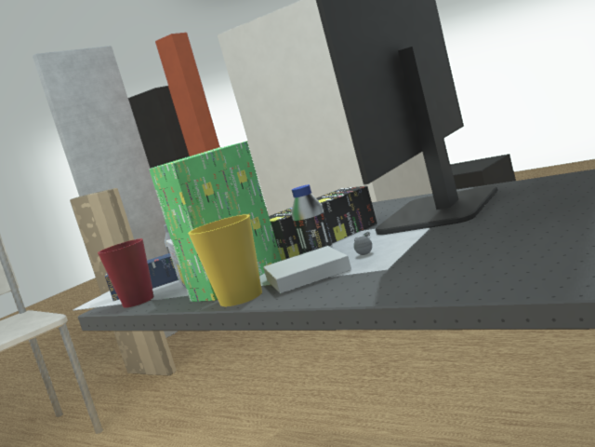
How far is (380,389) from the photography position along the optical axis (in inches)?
85.44

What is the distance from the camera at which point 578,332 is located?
85.59 inches

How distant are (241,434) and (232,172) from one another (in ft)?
4.438

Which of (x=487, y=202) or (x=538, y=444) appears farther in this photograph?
(x=538, y=444)

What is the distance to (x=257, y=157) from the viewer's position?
2.860 m

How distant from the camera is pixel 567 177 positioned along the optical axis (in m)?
1.134

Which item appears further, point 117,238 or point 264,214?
point 117,238

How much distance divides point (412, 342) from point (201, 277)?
1.670 meters

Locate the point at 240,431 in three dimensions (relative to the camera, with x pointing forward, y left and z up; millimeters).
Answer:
(2156, 186, -676)

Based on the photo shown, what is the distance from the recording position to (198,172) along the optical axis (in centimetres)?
96.2

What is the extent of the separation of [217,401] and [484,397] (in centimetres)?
100.3

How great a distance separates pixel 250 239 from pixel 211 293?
0.366 ft

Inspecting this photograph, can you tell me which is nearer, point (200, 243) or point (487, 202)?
point (200, 243)

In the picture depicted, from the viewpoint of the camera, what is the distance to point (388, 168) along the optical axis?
96.2cm

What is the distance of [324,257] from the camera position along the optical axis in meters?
0.943

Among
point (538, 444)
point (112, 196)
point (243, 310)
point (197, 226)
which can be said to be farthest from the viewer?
point (112, 196)

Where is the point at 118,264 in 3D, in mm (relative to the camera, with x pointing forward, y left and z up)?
(1051, 283, -64)

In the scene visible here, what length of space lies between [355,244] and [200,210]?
0.232 meters

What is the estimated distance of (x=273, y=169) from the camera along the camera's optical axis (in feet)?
9.270

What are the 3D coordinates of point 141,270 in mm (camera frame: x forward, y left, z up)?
(1070, 251, -76)

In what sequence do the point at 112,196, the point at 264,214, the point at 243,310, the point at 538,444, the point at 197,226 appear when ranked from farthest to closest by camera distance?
the point at 112,196 → the point at 538,444 → the point at 264,214 → the point at 197,226 → the point at 243,310

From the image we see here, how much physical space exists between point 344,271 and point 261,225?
0.631ft

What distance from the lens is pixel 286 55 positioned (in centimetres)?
261.2
